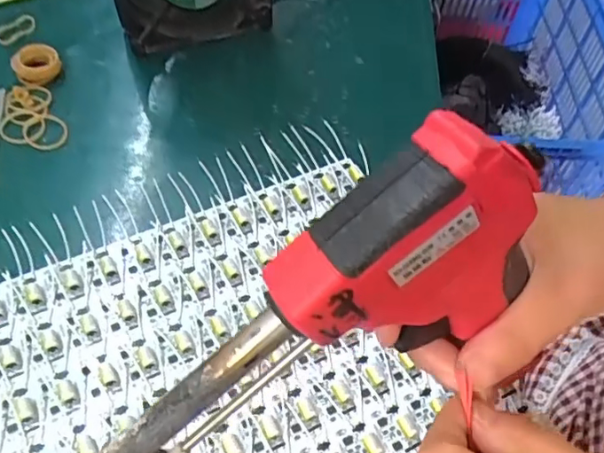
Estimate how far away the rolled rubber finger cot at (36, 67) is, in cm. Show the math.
Endpoints: (10, 64), (62, 64)
True size ≈ 4.0 cm
Apparent size = 62 - 10 = 52 px
Focal length ≈ 550 px
Depth = focal length * true size / apparent size = 550 * 4.0 / 52 = 42.3 cm
